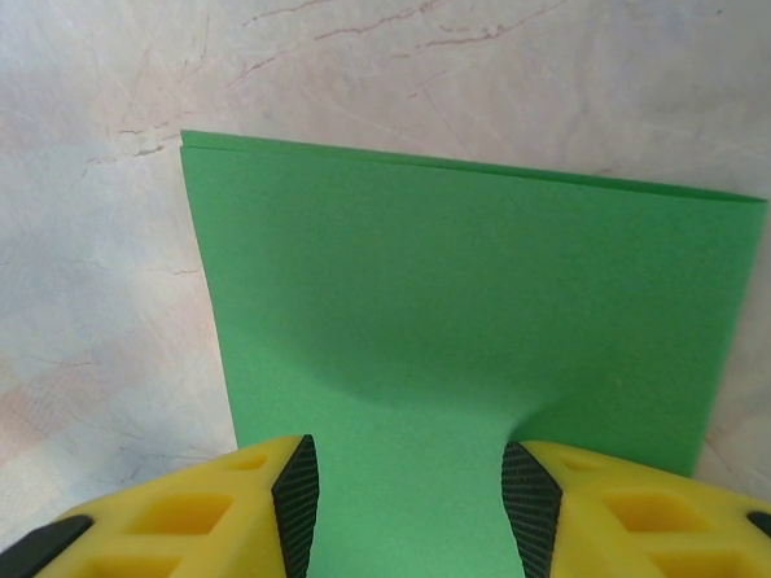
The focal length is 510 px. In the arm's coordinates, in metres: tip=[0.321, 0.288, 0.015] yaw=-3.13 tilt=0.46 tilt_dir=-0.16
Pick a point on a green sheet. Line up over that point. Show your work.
Green sheet: pixel (419, 309)
Where the gripper would land: (430, 440)
Offset right in the picture: about -0.001 m
Offset up in the picture: about 0.028 m
Picture right, in the arm's axes = (cos(yaw), sin(yaw)) = (cos(-3.13), sin(-3.13)) = (-1.000, -0.012)
Picture up, in the arm's axes = (-sin(yaw), cos(yaw)) = (0.012, -1.000)
Move = offset right * picture right + offset up * picture up = -0.001 * (-1.000, -0.012) + 0.028 * (0.012, -1.000) = (0.001, -0.028) m
New position = tip + move = (0.321, 0.288) + (0.001, -0.028) = (0.322, 0.260) m
Length of the move = sqrt(0.001^2 + (-0.028)^2) = 0.028 m
Lined up already (within 0.02 m)? 0.028 >= 0.02, so no
